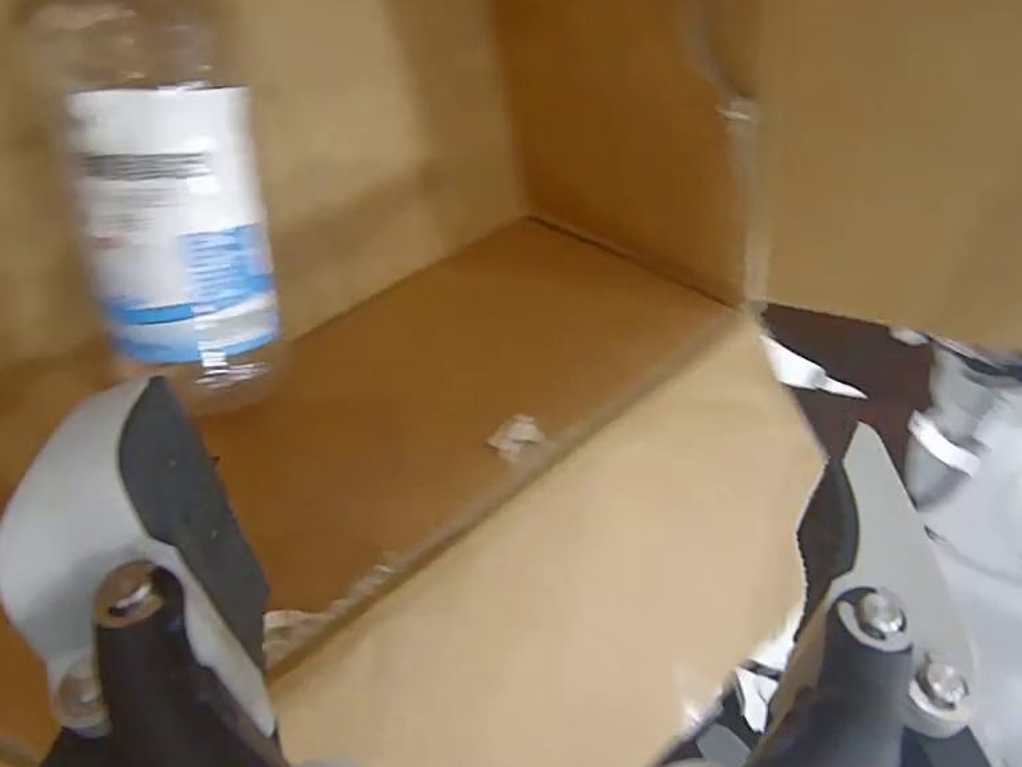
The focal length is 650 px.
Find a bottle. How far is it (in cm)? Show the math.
Pixel: (149, 117)
Opposite edges: (62, 149), (248, 102)
Span in pixels = √((248 − 62)² + (149 − 102)²) = 192 px
Actual span ≈ 6.1 cm
Depth = focal length × actual span ÷ span in pixels = 650 × 6.1 ÷ 192 = 20.7 cm
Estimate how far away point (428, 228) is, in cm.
34.3
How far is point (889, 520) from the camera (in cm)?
10.1
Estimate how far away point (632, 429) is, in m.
0.26
